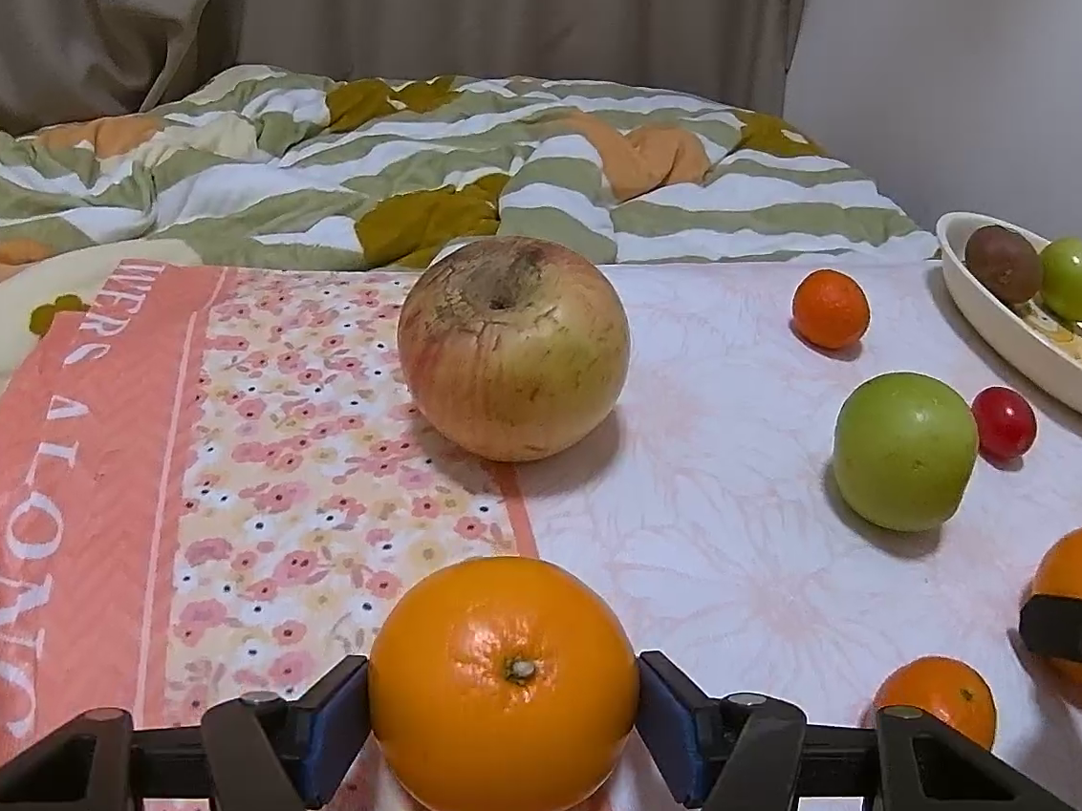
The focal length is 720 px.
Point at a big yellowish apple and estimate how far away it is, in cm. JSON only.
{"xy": [513, 349], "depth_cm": 19.2}
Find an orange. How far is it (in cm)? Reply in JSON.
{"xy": [503, 688], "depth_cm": 12.5}
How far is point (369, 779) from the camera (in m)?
0.161
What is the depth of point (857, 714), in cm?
17.8
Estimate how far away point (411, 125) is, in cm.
91.5
